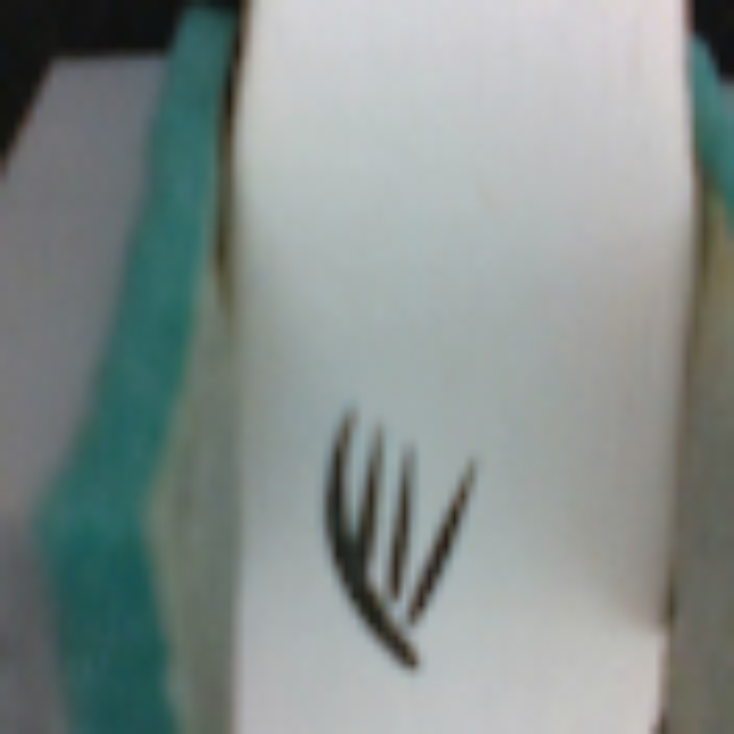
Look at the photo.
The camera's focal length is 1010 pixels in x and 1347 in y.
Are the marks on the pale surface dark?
Yes, they're dark.
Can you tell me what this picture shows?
It's a blurry close-up of a pale, smooth surface with a few dark, curved strokes on it and teal strips on either side.
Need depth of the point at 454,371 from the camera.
About 2.6 inches from the camera.
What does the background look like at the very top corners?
It looks very dark, almost black, in the top corners.
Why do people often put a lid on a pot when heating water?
The lid keeps heat in, so the water boils sooner.
